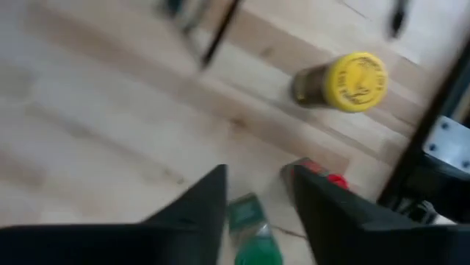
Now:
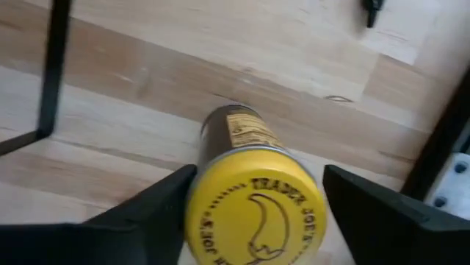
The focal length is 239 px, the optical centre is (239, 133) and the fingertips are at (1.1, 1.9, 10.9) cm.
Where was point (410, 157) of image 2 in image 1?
[412, 122]
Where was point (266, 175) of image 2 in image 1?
[366, 57]
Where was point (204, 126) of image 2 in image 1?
[295, 78]
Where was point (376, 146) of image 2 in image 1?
[392, 110]
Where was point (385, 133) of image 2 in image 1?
[399, 104]
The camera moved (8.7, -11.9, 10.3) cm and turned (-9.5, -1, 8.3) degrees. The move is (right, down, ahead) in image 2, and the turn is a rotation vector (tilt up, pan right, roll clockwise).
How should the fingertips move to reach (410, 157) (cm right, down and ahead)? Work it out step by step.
In image 1: (412, 122)
Lens distortion: small
Corrected for the turn = (412, 122) rotated by (9.5, 1, -8.3) degrees = (417, 55)
Disparity in y = 55 - 157 = -102 px
Pixels from centre = 55 - 133 = -78 px
Depth = (focal length * move down - pixels from centre * move ahead) / disparity = (239 * (-11.9) - (-78) * 10.3) / (-102) = (-2844.1 - (-803.4)) / (-102) = -2040.7 / (-102) = 20.0 cm
Right of the camera = (x - centre x) * depth / focal length = (410 - 239) * 20.0 / 239 = 14.3 cm
Down from the camera = (y - centre y) * depth / focal length = (157 - 133) * 20.0 / 239 = 2.0 cm
From the fingertips = (right, down, depth) - fingertips = (14.3, 2.0, 20.0) - (1.1, 1.9, 10.9) = (13.2, 0.1, 9.1) cm
Between the fingers? no
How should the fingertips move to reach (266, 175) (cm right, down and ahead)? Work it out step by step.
In image 1: (366, 57)
Lens distortion: small
Corrected for the turn = (366, 57) rotated by (9.5, 1, -8.3) degrees = (365, -11)
Disparity in y = -11 - 175 = -186 px
Pixels from centre = -11 - 133 = -144 px
Depth = (focal length * move down - pixels from centre * move ahead) / disparity = (239 * (-11.9) - (-144) * 10.3) / (-186) = (-2844.1 - (-1483.2)) / (-186) = -1360.9 / (-186) = 7.3 cm
Right of the camera = (x - centre x) * depth / focal length = (266 - 239) * 7.3 / 239 = 0.8 cm
Down from the camera = (y - centre y) * depth / focal length = (175 - 133) * 7.3 / 239 = 1.3 cm
From the fingertips = (right, down, depth) - fingertips = (0.8, 1.3, 7.3) - (1.1, 1.9, 10.9) = (-0.3, -0.6, -3.6) cm
Between the fingers? no
